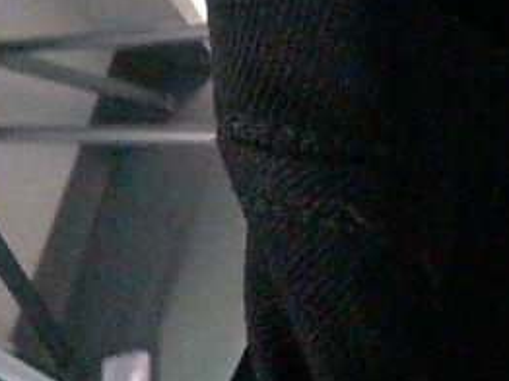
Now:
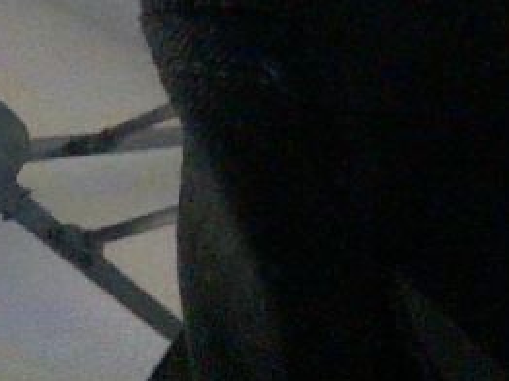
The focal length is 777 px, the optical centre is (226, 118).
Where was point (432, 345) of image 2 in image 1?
on the gripper
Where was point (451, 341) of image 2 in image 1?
on the gripper
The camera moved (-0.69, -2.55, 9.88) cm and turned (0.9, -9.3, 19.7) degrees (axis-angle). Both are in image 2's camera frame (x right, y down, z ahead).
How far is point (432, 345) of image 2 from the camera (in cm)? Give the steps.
Same point in image 1: it moves with the camera, so can't triangulate
Estimated depth ~ 7.5 cm
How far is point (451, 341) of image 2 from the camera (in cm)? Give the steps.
Same point in image 1: it moves with the camera, so can't triangulate
Estimated depth ~ 7.6 cm
